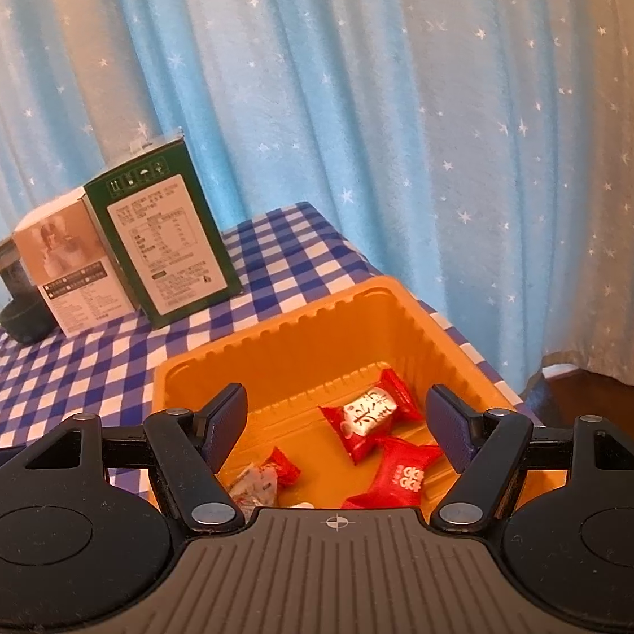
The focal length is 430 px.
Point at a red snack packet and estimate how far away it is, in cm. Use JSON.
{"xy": [386, 403], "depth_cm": 27.8}
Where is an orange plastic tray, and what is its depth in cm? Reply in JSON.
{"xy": [317, 354], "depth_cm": 34.3}
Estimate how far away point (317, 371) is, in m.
0.346
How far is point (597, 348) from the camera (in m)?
1.058
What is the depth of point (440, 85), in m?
0.662
